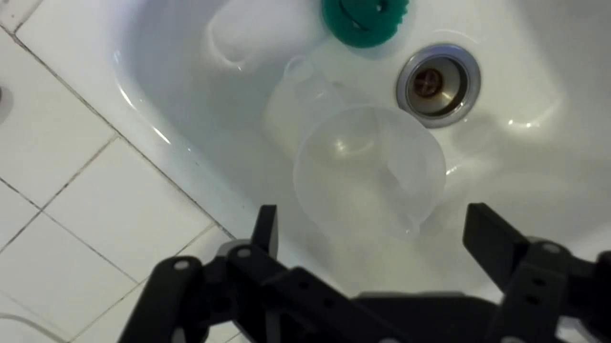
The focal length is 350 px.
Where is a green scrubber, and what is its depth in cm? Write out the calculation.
Location: (363, 20)
Edges: (326, 24), (399, 24)
Apparent size = 399 − 326 = 73 px
Actual size ≈ 8.5 cm
Distance from the camera = focal length × actual size / apparent size = 350 × 8.5 / 73 = 40.8 cm
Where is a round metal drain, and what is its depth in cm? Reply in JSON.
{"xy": [437, 84], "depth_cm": 49.2}
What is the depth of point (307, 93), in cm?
47.4
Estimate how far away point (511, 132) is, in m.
0.50
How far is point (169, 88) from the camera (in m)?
0.32
